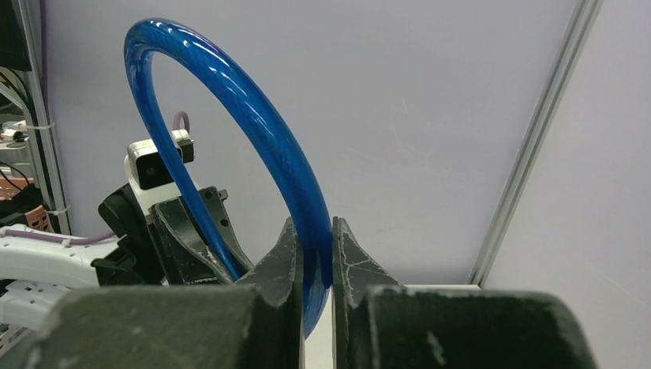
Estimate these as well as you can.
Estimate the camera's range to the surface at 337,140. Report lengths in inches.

28.9

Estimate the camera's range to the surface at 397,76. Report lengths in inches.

27.3

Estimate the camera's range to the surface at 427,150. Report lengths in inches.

30.6

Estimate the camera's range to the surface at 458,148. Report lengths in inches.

31.0

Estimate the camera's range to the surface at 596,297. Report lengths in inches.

25.2

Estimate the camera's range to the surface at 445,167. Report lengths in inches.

31.6

